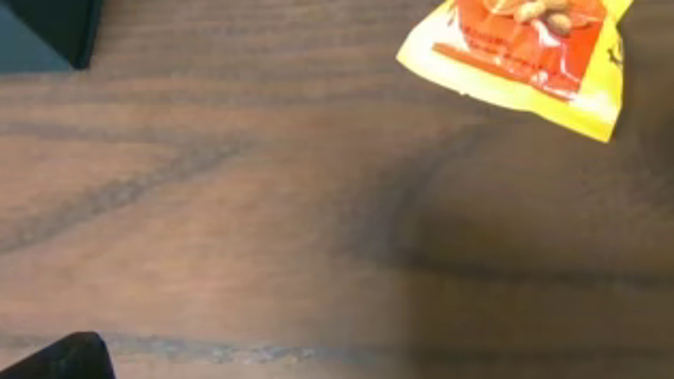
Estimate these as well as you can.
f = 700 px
Let me know the depth of point (65, 292).
A) 22.3 cm
B) 10.5 cm
Answer: A)
Depth of point (443, 375) from the viewer?
A) 19.5 cm
B) 10.4 cm
C) 36.7 cm
D) 69.0 cm
Answer: A)
What's the distance to point (591, 116) from the camera position?
A) 34.2 cm
B) 18.7 cm
Answer: B)
How far does point (585, 313) lie from the point of view of this shot?
A) 9.1 cm
B) 19.2 cm
Answer: B)
Which one is closer to the lens, point (407, 330) or point (302, 67), in this image?
A) point (407, 330)
B) point (302, 67)
Answer: A)
What depth does the camera see point (555, 163) at?
A) 14.1 cm
B) 20.7 cm
Answer: B)
